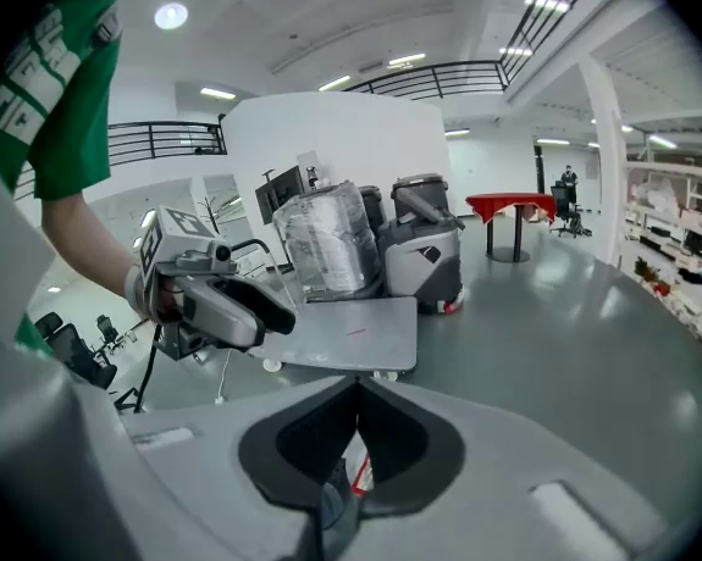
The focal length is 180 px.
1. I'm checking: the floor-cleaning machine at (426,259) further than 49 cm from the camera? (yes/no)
Yes.
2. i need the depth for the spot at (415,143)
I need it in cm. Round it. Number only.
205
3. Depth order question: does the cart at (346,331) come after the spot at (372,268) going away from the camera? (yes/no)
No.
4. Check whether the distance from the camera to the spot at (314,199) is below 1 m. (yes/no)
No.
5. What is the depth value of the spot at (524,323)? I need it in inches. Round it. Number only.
37
